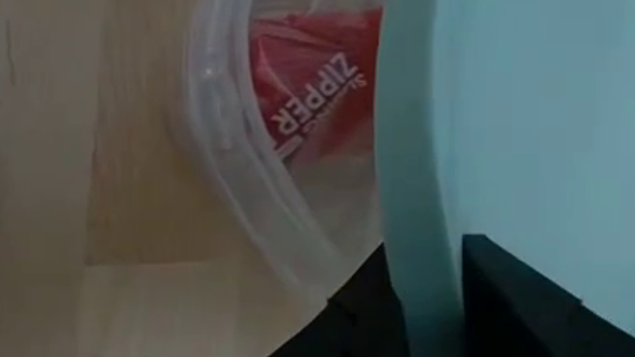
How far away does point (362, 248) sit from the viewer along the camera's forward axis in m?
0.197

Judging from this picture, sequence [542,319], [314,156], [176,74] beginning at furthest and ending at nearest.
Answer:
[314,156] → [176,74] → [542,319]

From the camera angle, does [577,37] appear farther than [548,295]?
Yes

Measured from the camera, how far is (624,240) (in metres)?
0.157

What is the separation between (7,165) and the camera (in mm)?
137

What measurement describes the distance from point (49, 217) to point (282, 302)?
7.3 centimetres

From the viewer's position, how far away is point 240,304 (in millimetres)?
171

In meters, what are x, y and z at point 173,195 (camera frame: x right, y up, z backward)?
(-0.040, -0.005, -0.159)

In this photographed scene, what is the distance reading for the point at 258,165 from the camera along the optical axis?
173 millimetres

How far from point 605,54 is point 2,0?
0.162m

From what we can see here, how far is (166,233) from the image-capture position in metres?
0.158

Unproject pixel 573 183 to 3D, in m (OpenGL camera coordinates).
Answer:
(0.073, -0.002, -0.146)

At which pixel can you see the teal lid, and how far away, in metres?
[547, 128], 0.141 metres

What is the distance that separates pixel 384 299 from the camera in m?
0.075

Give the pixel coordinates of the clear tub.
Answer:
[233, 160]

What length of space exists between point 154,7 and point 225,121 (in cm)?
3.7

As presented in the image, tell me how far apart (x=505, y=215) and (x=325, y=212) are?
71mm

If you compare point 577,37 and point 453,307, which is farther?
point 577,37

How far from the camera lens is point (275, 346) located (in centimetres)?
17.8
